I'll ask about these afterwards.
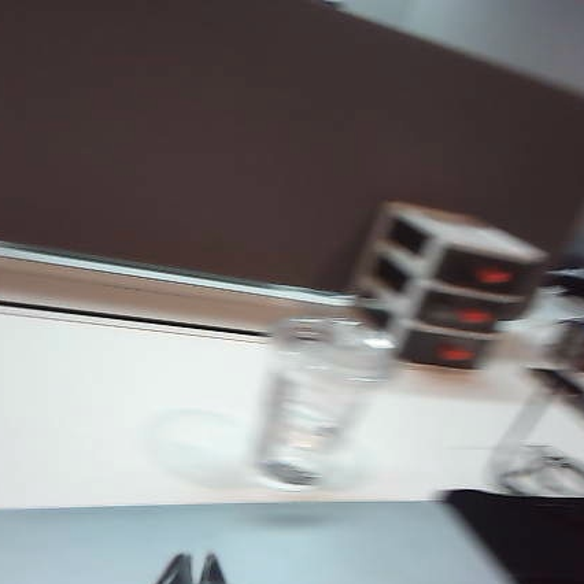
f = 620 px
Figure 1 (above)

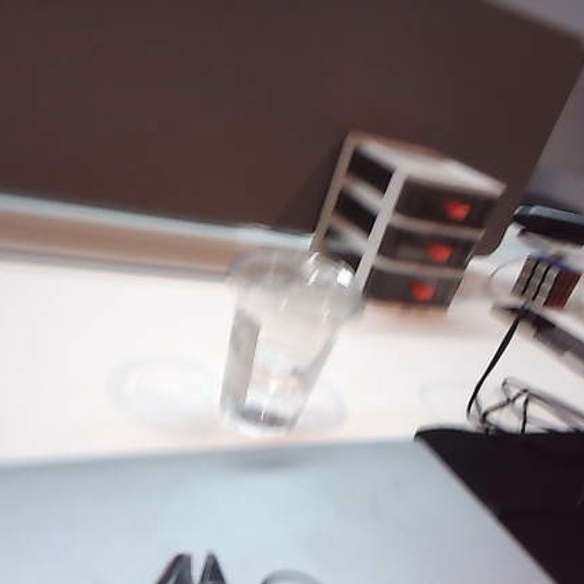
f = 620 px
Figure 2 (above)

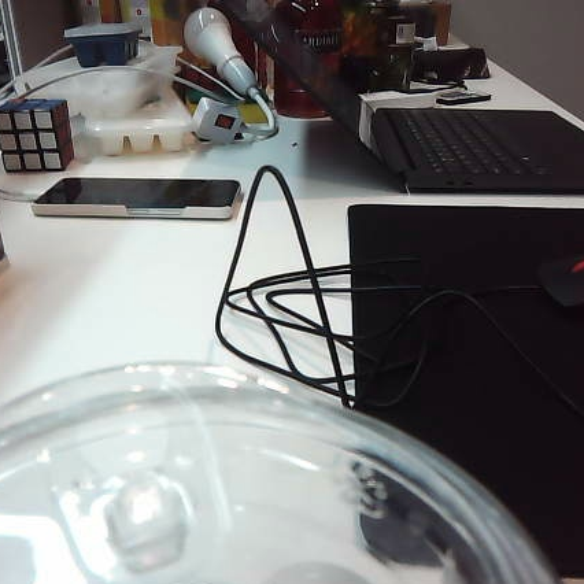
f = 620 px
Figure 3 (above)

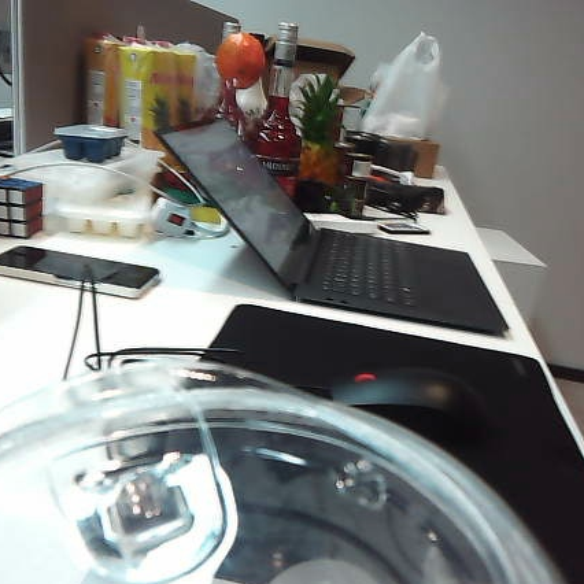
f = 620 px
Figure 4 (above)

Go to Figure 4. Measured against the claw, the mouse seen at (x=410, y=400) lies right.
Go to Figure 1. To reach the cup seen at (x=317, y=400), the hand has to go right.
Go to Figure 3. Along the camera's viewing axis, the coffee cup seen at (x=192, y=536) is 21.1 cm out.
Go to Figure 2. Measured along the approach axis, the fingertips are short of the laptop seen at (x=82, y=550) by 13.3 cm.
